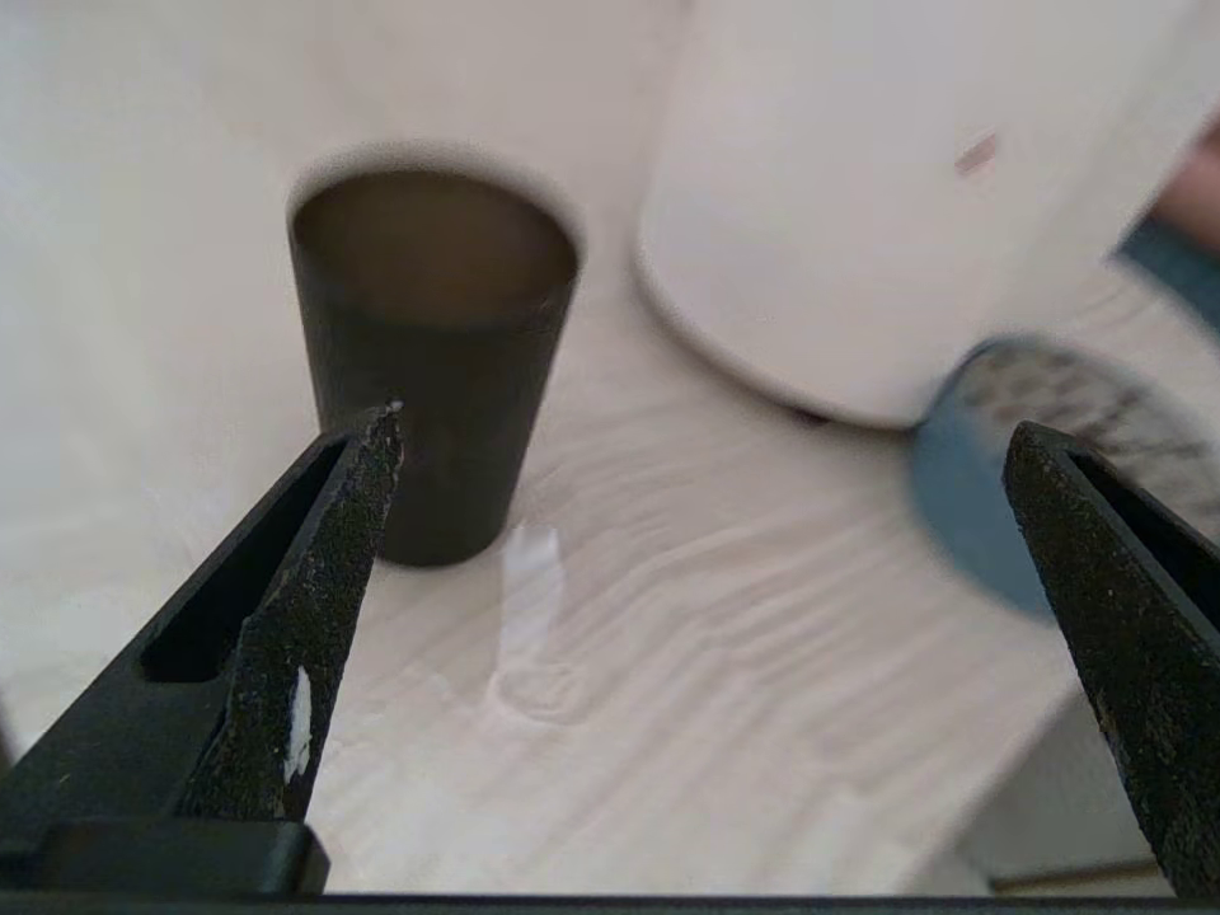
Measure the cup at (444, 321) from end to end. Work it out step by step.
True span ≈ 12.5 cm
Opposite edges: (420, 169), (481, 549)
Span in pixels = √((481 − 420)² + (549 − 169)²) = 385 px
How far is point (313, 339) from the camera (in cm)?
22.5
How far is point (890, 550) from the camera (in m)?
0.35
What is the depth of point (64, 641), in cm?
24.1
